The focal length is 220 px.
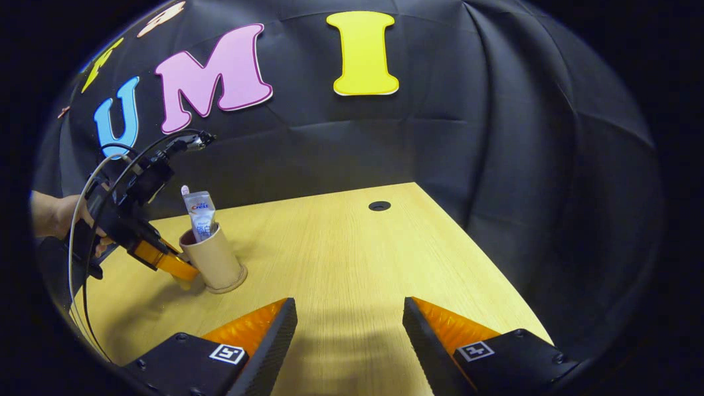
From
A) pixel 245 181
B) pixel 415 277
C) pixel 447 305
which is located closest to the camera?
pixel 447 305

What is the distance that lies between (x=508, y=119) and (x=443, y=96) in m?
0.19

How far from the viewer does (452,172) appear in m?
0.58

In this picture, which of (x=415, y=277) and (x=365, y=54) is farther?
(x=365, y=54)

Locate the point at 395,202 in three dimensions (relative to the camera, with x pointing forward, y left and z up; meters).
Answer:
(0.503, -0.104, -0.013)

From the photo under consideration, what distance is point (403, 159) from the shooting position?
576mm

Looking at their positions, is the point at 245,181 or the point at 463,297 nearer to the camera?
the point at 463,297

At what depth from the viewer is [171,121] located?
415mm

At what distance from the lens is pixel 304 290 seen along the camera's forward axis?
26.5 cm

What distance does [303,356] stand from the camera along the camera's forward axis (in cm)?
16.1

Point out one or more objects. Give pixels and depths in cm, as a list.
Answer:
- coaster [231,287]: 26.5 cm
- cup [214,264]: 25.8 cm

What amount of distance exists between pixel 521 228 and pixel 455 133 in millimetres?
349

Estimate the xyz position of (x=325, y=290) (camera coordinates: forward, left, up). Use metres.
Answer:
(0.263, 0.035, -0.141)

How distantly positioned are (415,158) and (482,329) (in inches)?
21.58

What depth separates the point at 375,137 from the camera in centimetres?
53.7

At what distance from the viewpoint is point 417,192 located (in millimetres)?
552

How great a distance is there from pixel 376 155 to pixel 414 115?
0.533 ft

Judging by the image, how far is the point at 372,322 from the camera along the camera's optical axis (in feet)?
0.67
